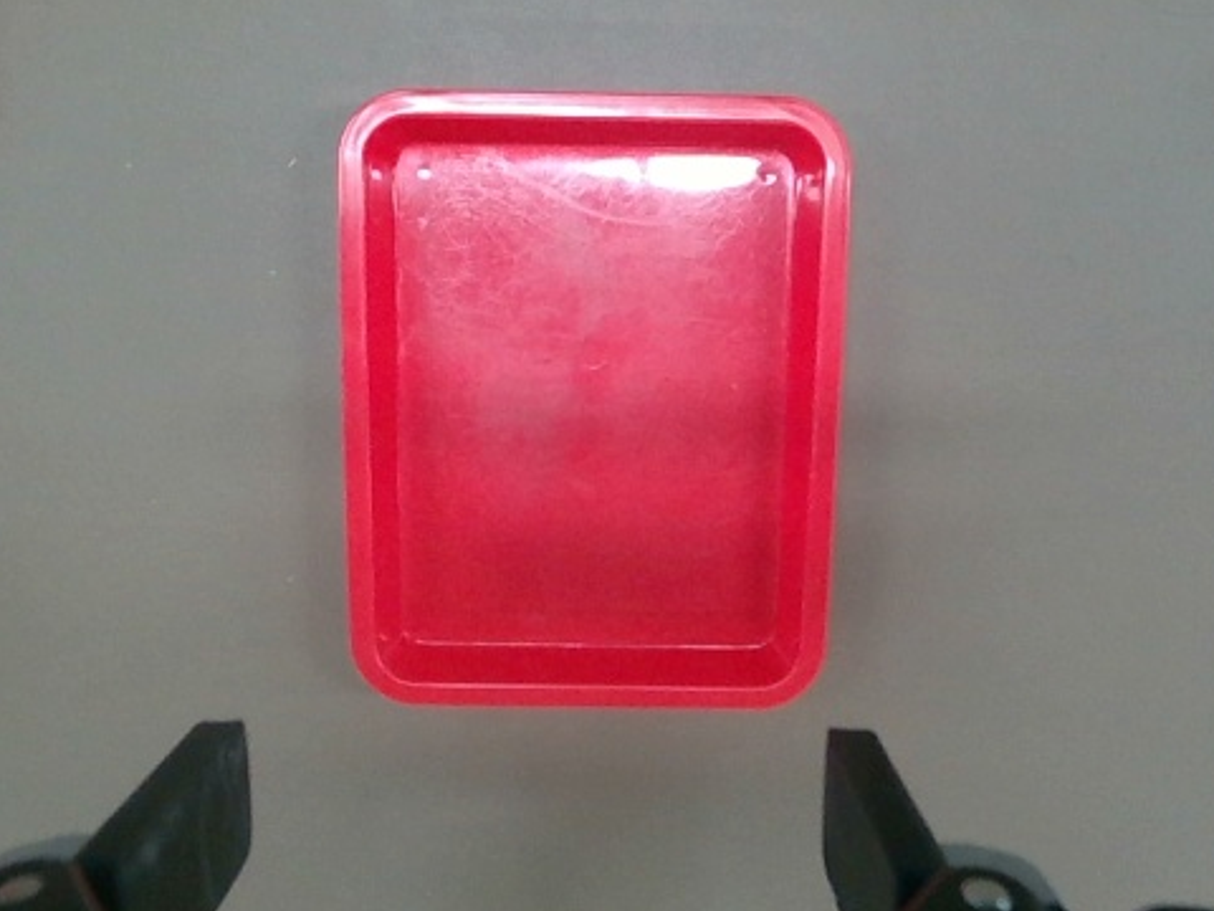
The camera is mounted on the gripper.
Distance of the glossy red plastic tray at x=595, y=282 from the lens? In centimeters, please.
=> 53.8 cm
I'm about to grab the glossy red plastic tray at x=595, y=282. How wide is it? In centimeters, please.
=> 26.2 cm
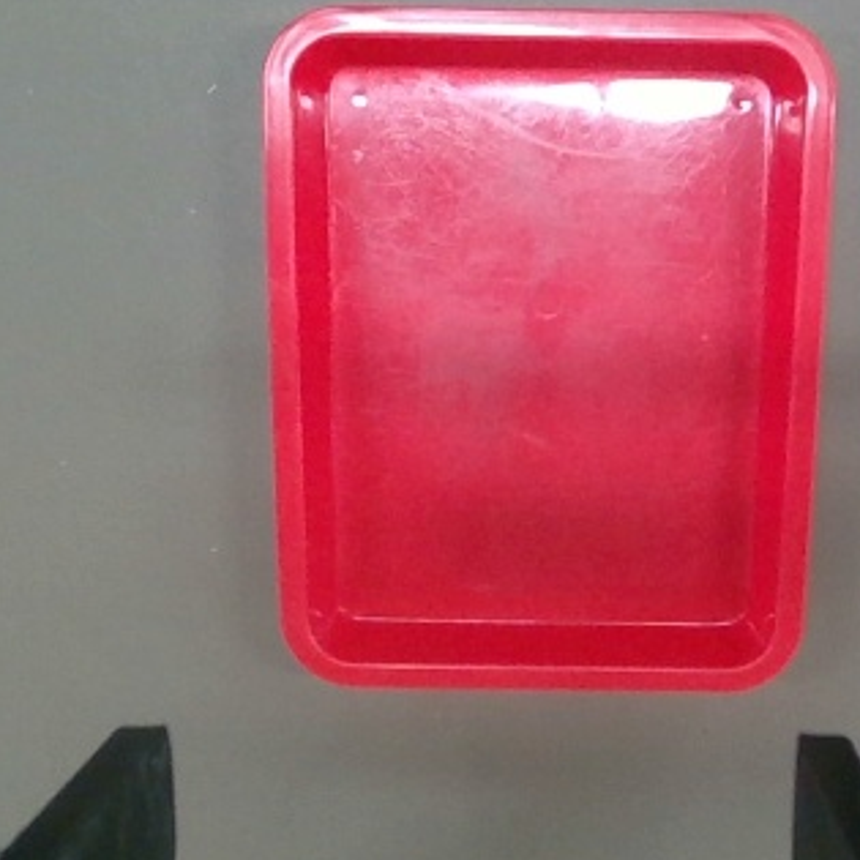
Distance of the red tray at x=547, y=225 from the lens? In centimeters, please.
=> 52.3 cm
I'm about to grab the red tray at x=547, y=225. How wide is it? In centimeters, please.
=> 26.2 cm
